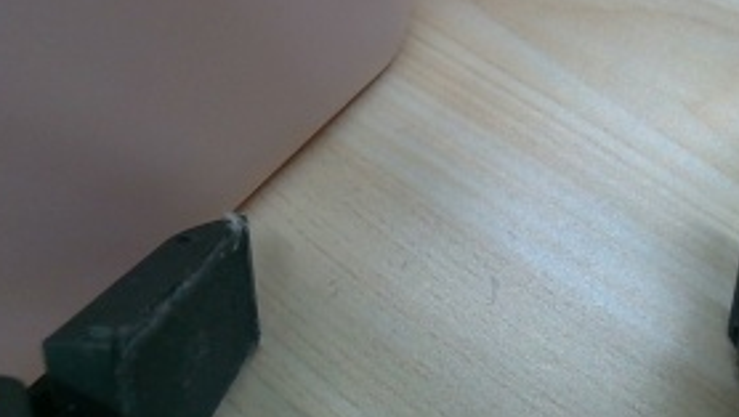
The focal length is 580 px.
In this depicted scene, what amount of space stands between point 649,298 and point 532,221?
0.025 meters

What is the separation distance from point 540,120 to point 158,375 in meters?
0.087

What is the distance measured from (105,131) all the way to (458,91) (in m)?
0.071

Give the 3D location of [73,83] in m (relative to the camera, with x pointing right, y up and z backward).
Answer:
(-0.035, 0.015, -0.074)

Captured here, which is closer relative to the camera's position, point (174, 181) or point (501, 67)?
point (174, 181)

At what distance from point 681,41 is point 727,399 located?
0.081 metres

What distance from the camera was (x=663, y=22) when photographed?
0.129m

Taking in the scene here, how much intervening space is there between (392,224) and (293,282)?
21 mm

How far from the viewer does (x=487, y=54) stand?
129mm

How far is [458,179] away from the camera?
0.114m

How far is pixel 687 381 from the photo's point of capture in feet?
0.296

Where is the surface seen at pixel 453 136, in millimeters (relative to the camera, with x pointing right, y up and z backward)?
(18, 15, -119)

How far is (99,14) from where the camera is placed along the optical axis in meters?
0.072

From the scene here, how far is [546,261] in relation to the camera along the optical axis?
10.4cm

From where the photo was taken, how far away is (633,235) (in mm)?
104

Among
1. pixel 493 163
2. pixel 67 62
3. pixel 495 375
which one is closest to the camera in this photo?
pixel 67 62

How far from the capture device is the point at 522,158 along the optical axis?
4.52 inches

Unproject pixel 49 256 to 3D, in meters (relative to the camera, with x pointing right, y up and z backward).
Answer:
(-0.043, -0.006, -0.084)

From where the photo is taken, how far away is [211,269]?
0.076 meters

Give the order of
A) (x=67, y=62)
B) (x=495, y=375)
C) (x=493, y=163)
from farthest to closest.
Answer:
(x=493, y=163)
(x=495, y=375)
(x=67, y=62)

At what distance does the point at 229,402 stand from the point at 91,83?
0.054m

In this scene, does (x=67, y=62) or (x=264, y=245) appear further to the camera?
(x=264, y=245)

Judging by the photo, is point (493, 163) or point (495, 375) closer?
point (495, 375)
